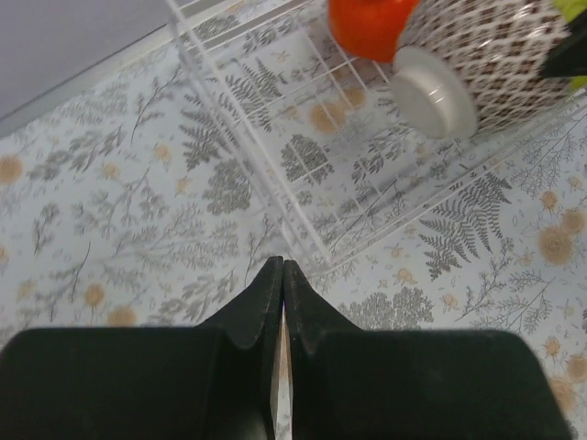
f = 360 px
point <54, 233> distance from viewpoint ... 0.372m
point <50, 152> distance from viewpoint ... 0.384m
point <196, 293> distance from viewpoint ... 0.378m
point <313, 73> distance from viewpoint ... 0.431m
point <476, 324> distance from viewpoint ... 0.403m
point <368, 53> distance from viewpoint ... 0.374m
